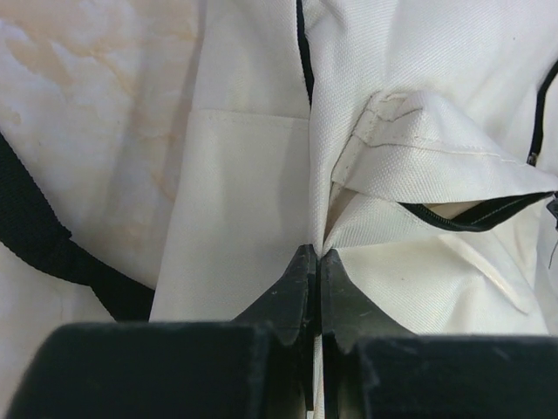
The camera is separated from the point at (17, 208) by 18 cm.
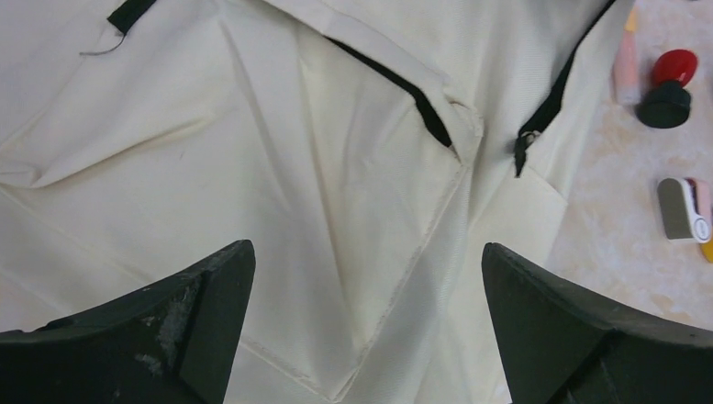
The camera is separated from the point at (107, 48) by 27 cm.
